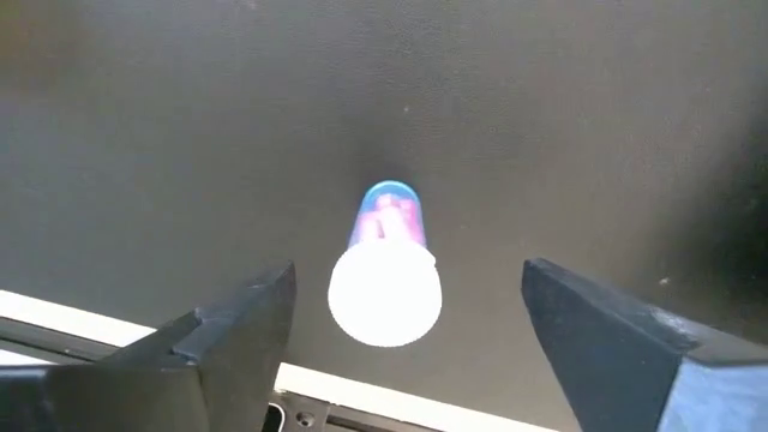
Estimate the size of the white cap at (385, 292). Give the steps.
Real size: about 2.4 cm
Endpoints: (329, 292), (441, 292)
Apparent size = 441 - 329 = 112 px
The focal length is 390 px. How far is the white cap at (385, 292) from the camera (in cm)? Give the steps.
Distance = focal length * real size / apparent size = 390 * 2.4 / 112 = 8.4 cm
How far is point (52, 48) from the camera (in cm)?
14.0
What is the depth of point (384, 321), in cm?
8.4
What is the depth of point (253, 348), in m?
0.079
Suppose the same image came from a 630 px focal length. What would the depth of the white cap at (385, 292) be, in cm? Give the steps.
Distance = focal length * real size / apparent size = 630 * 2.4 / 112 = 13.5 cm
